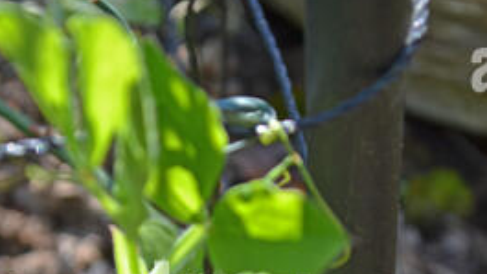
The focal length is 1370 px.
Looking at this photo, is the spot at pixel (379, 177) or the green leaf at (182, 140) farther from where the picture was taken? the spot at pixel (379, 177)
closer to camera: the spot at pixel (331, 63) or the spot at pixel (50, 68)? the spot at pixel (50, 68)
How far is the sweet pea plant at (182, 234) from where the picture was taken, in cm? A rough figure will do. about 42 centimeters
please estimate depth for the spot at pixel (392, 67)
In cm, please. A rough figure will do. about 46 centimeters
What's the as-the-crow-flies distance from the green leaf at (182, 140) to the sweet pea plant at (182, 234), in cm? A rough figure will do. about 5 centimeters
